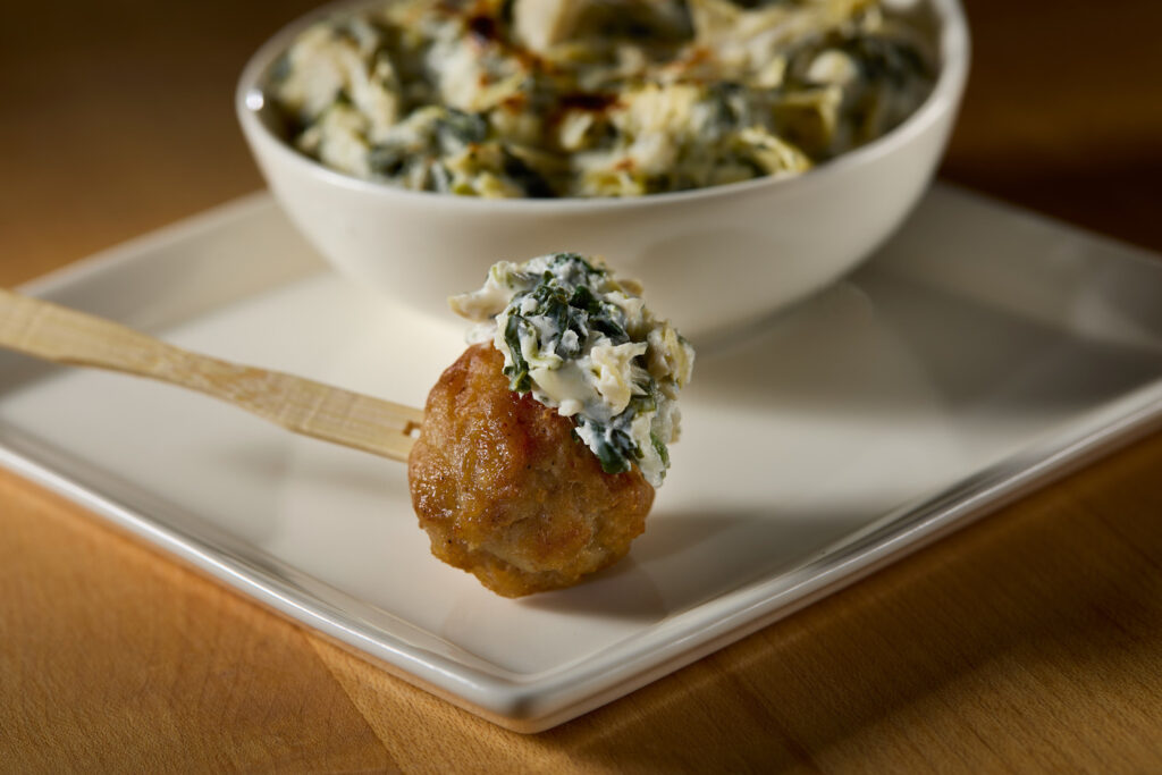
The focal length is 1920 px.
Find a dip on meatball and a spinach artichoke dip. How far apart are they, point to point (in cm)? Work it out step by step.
Dip on meatball: pixel (547, 426), depth ≈ 24.5 cm
Spinach artichoke dip: pixel (587, 353), depth ≈ 24.4 cm
Offset in the image plane ≈ 1.0 cm
Depth offset = 24.5 - 24.4 = 0.1 cm
Distance = √(offset in the image plane² + depth offset²) = √(1.0² + 0.1²) = 1.0 cm
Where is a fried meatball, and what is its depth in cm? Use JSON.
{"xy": [515, 485], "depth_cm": 24.4}
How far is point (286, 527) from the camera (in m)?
0.28
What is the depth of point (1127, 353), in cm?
30.8
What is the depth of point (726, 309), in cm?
30.2
